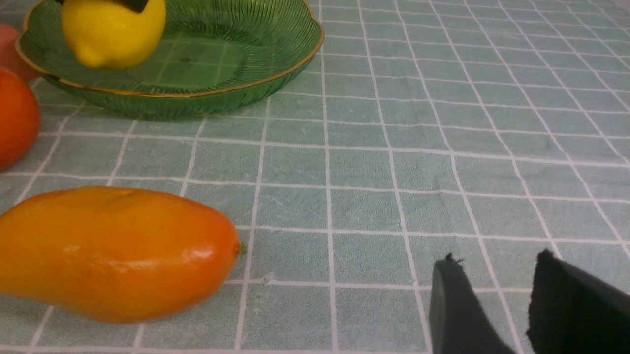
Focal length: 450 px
The range from the camera to the surface at x=301, y=164 is 31.9 centimeters.
Relative to the camera, the mango seen at x=113, y=250 sits at a depth of 18.9 centimeters.
Depth comparison of the surface at x=105, y=224 and the surface at x=582, y=41: the farther is the surface at x=582, y=41.
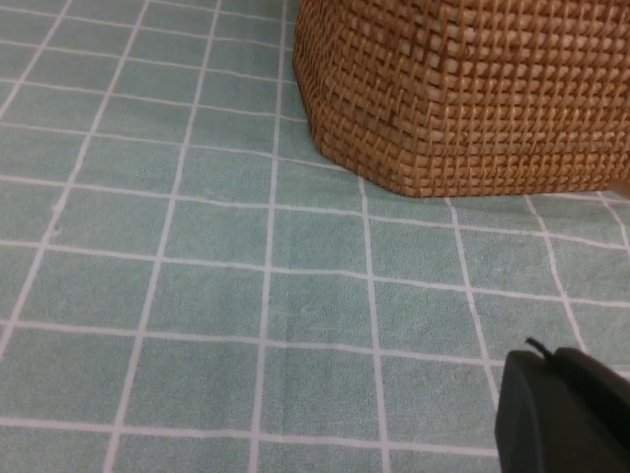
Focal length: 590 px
The range from the camera to the surface at x=31, y=395 is 20.5 centimeters.
Relative to the camera, the surface at x=20, y=395 sits at a depth of 20.5 centimeters.
Depth comparison of the surface at x=1, y=360 and the basket seen at x=501, y=99: the farther is the basket seen at x=501, y=99.
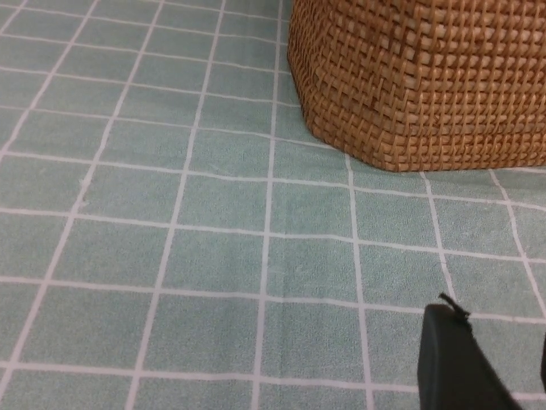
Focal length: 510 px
The range from the camera to the surface at x=94, y=389 is 20.0 centimeters.
Relative to the camera, the basket seen at x=472, y=86 sits at a depth of 27.5 centimeters.
Depth comparison of the surface at x=95, y=387 and the surface at x=32, y=209: the farther is the surface at x=32, y=209.
